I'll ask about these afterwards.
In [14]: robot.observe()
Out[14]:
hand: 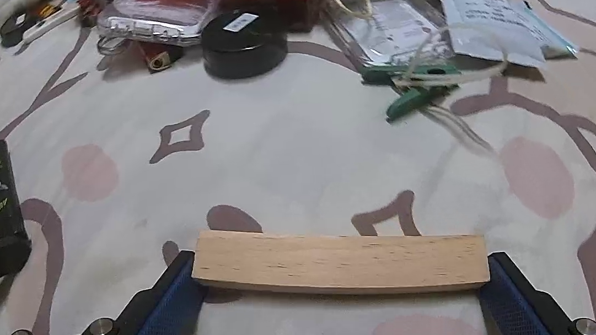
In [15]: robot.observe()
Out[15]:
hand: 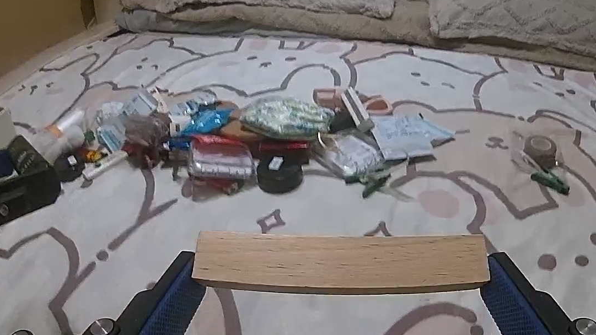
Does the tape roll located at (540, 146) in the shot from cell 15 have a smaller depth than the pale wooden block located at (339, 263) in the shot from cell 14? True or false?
False
